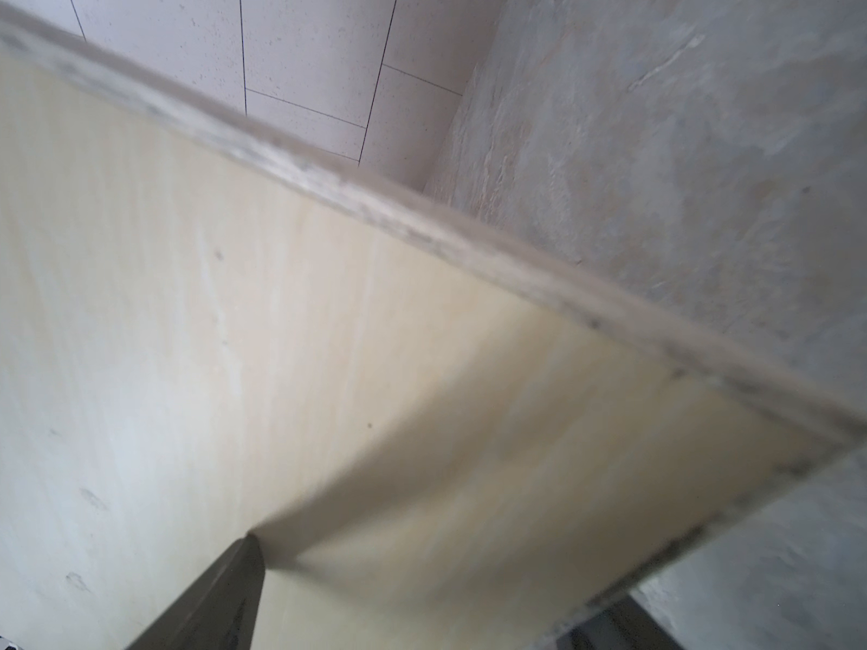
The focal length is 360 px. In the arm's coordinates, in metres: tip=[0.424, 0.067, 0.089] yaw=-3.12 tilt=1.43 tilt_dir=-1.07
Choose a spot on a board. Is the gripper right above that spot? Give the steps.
Board: at (213, 342)
Spot straight below the gripper: (405, 547)
Offset right in the image ≈ 0.043 m (as if seen from straight overhead; perspective puts the point's pixel left of the landing spot)
Offset up in the image ≈ 0.023 m
Image right, in the arm's axes = (cos(yaw), sin(yaw)) = (cos(-3.12), sin(-3.12)) = (-1.000, -0.022)
Image up, in the arm's axes = (-sin(yaw), cos(yaw)) = (0.022, -1.000)
Move = offset right × image right + offset up × image up = 0.043 × (-1.000, -0.022) + 0.023 × (0.022, -1.000) = (-0.042, -0.024) m
Goal = tip + move = (0.424, 0.067) + (-0.042, -0.024) = (0.382, 0.043) m
Length of the move = √((-0.042)² + (-0.024)²) = 0.048 m
Lined up (within 0.02 m)? 0.048 ≥ 0.02, so no
